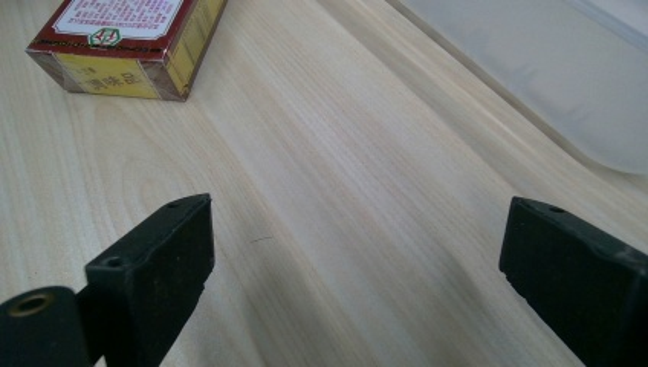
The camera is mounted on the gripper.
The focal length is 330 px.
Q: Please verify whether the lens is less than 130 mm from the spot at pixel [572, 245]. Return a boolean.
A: True
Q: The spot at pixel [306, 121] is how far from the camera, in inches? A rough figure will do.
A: About 6 in.
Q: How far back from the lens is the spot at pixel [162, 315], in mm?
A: About 64 mm.
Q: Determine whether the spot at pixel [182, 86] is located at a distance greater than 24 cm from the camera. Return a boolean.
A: False
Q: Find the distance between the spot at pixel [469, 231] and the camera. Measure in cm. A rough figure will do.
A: About 12 cm.
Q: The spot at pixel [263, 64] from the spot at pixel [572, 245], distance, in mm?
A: About 141 mm.
